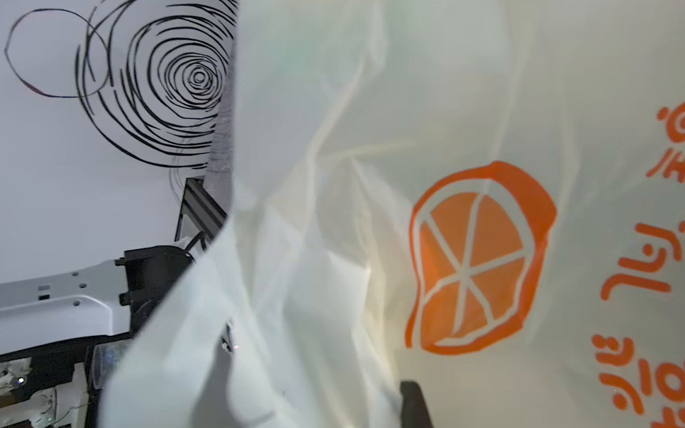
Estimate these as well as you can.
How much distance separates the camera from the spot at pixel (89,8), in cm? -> 59.7 cm
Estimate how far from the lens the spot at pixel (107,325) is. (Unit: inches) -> 17.3 in
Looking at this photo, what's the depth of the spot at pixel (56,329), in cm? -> 41.8 cm
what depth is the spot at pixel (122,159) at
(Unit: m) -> 0.700 m
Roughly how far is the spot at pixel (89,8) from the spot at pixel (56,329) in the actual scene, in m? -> 0.442 m
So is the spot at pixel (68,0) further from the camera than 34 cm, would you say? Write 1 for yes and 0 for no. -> 1
